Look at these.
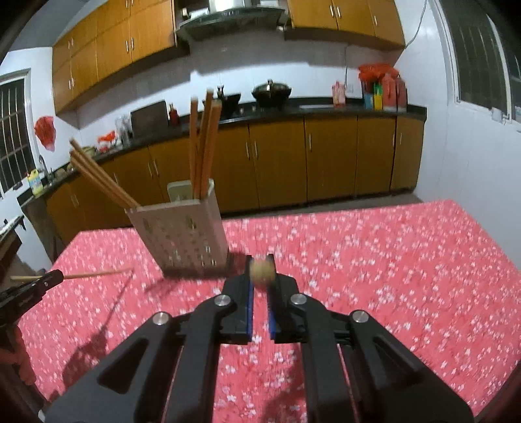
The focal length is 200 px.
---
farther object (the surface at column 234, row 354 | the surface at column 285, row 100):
the surface at column 285, row 100
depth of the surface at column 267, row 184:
148 centimetres
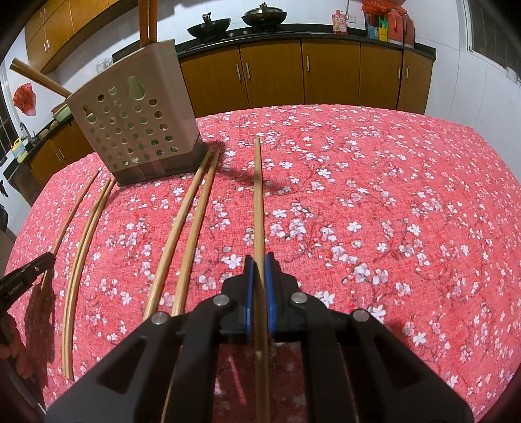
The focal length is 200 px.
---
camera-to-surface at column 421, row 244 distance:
12 centimetres
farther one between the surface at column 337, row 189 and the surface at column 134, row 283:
the surface at column 337, row 189
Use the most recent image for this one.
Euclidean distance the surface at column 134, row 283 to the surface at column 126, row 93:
17 centimetres
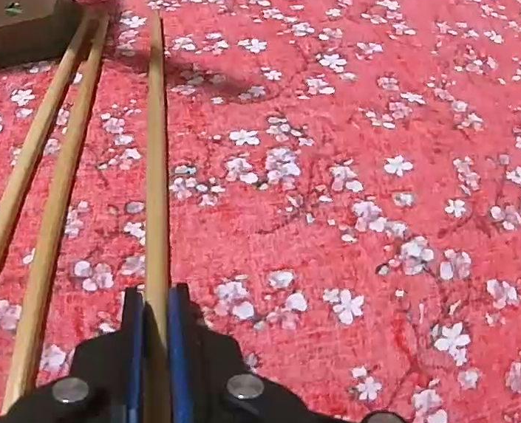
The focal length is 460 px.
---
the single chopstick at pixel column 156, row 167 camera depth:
16 centimetres
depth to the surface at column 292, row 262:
14 centimetres
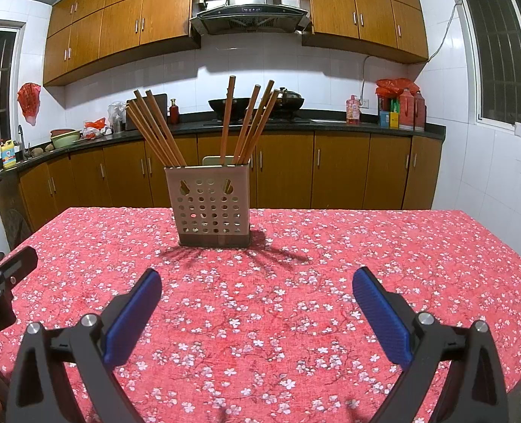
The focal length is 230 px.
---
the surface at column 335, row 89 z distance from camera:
179 centimetres
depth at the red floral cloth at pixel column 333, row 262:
35 centimetres
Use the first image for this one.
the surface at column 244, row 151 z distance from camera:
134 centimetres
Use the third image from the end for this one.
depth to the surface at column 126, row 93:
13 centimetres
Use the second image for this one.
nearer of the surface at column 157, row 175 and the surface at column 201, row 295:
the surface at column 201, row 295
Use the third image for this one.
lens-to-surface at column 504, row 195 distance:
16 centimetres
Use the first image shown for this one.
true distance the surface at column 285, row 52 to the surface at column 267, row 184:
127 centimetres
